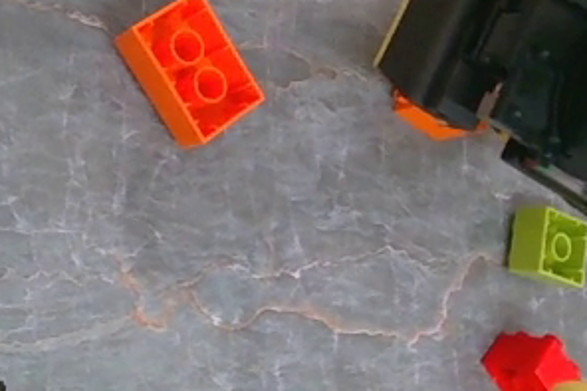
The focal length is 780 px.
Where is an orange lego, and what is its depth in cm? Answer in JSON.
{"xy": [181, 54], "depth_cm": 28.7}
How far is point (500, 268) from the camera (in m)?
0.38
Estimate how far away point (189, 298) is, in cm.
29.1
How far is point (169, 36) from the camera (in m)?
0.28
